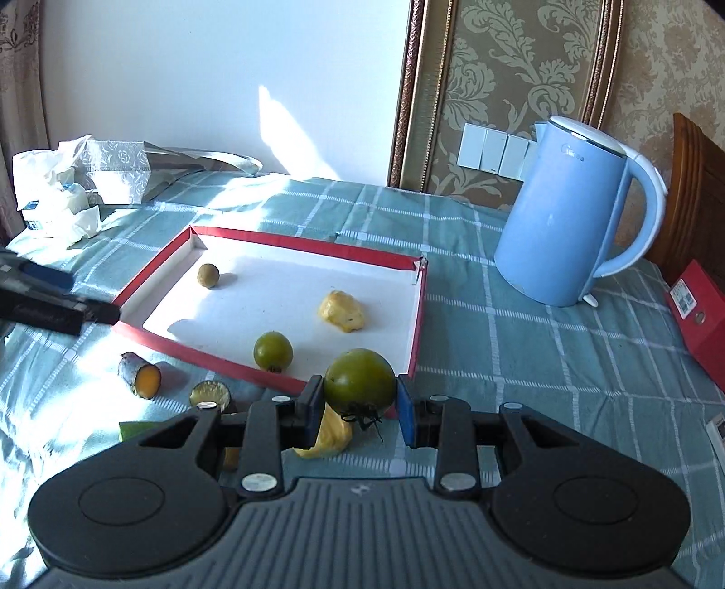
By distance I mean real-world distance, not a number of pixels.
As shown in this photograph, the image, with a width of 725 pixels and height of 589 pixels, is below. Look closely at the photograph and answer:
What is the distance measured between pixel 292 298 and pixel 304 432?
0.930ft

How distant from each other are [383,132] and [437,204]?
8.69 inches

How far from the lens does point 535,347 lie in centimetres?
34.7

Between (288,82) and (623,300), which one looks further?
(288,82)

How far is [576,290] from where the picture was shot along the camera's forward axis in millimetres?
390

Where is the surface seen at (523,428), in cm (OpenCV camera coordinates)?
(4.2, 3.2, 7.5)

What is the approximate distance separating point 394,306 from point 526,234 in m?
0.20

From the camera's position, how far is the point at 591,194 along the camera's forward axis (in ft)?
1.02

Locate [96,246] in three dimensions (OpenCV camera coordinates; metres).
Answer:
(-0.422, -0.089, 0.418)

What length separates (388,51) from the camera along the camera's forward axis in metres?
0.54

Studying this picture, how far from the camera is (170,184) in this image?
1.869 ft

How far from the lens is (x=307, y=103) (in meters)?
0.65

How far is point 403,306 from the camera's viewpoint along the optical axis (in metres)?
0.37

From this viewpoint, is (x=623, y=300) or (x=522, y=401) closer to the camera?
(x=522, y=401)

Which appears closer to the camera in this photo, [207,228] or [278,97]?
[207,228]

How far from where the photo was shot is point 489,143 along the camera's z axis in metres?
0.57

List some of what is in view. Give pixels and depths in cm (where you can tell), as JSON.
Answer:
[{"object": "blue kettle", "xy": [566, 217], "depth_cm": 34.4}, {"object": "larger green tomato", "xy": [360, 380], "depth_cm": 13.0}, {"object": "red book", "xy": [697, 317]}, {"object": "small green tomato", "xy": [273, 350], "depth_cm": 27.8}, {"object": "white floor", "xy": [279, 291], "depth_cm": 37.3}, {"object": "brown round fruit", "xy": [208, 275], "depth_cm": 35.7}]

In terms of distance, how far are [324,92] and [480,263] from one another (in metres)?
0.50
